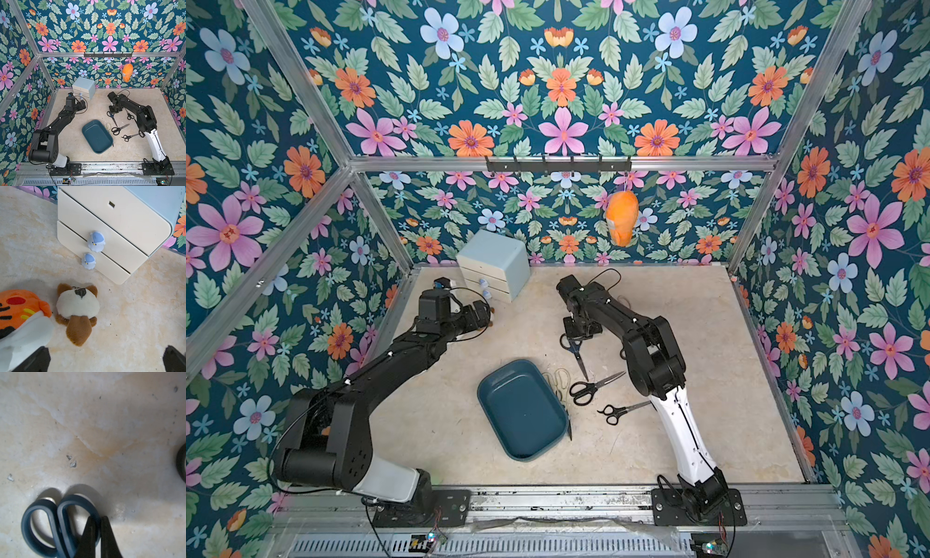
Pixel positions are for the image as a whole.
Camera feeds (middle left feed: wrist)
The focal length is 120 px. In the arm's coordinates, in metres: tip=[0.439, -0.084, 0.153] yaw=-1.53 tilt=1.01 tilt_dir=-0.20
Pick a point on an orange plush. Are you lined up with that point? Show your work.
Orange plush: at (6, 318)
Going straight down, the gripper lands at: (81, 353)
Error right in the picture ~ -0.102 m
Error up in the picture ~ 0.034 m
Picture right, in the arm's axes = (cos(yaw), sin(yaw)) = (cos(-1.53), sin(-1.53)) = (0.041, -0.999)
Picture up, in the arm's axes = (-sin(yaw), cos(yaw)) = (0.999, 0.041)
Move = error right * picture right + error up * picture up = -0.102 * (0.041, -0.999) + 0.034 * (0.999, 0.041) = (0.030, 0.103) m
Goal = tip + move = (0.439, -0.084) + (0.030, 0.103) = (0.469, 0.019) m
Length of the move = sqrt(0.030**2 + 0.103**2) = 0.107 m
Lined up (within 0.02 m)? 0.107 >= 0.02, so no
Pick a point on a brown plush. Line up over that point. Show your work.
Brown plush: at (78, 309)
Going straight down, the gripper lands at: (81, 353)
Error right in the picture ~ -0.018 m
Error up in the picture ~ 0.060 m
Picture right, in the arm's axes = (cos(yaw), sin(yaw)) = (cos(-1.53), sin(-1.53)) = (0.041, -0.999)
Picture up, in the arm's axes = (-sin(yaw), cos(yaw)) = (0.999, 0.041)
Move = error right * picture right + error up * picture up = -0.018 * (0.041, -0.999) + 0.060 * (0.999, 0.041) = (0.059, 0.020) m
Goal = tip + move = (0.439, -0.084) + (0.059, 0.020) = (0.498, -0.064) m
Length of the move = sqrt(0.059**2 + 0.020**2) = 0.062 m
Lined up to begin with (within 0.02 m)? 0.062 >= 0.02, so no
